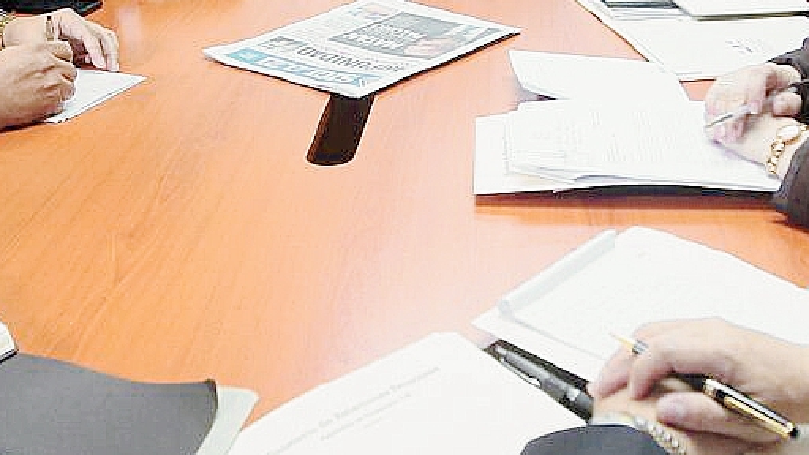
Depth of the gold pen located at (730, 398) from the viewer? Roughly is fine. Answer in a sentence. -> That's 66cm.
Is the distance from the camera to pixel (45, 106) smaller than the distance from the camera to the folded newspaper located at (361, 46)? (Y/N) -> Y.
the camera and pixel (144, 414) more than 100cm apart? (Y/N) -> N.
